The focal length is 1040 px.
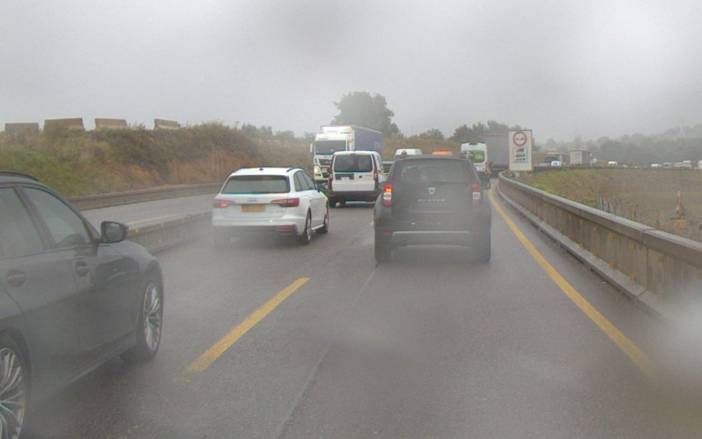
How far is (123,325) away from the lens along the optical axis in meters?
7.35

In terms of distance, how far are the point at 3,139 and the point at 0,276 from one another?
180 feet

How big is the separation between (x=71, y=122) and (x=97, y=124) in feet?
11.9

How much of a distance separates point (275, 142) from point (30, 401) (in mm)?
14121

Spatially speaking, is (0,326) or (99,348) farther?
(99,348)

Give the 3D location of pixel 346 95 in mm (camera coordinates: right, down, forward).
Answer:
(-65, -1732, 15317)

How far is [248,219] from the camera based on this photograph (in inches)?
748

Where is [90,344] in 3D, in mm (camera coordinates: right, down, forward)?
(-1636, 746, 6848)

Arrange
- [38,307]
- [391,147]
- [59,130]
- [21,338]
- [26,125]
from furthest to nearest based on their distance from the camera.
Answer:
[26,125] > [59,130] > [391,147] > [38,307] > [21,338]

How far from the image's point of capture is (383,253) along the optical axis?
1544 centimetres

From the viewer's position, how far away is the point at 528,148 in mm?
52173

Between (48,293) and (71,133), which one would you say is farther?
(71,133)

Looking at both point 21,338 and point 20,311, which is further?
point 20,311

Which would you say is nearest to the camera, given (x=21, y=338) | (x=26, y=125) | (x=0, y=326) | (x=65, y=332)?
(x=21, y=338)

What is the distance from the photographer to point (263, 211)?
62.3 ft

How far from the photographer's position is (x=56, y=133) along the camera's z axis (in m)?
62.4

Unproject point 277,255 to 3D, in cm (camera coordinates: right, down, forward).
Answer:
(-130, 61, 1896)

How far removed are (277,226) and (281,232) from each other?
0.24 metres

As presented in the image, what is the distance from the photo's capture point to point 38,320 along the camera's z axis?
5750mm

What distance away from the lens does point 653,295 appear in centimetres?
1018

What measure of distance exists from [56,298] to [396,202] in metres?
9.52

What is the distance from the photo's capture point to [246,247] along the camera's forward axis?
62.5 feet

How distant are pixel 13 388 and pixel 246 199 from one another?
13.6 m
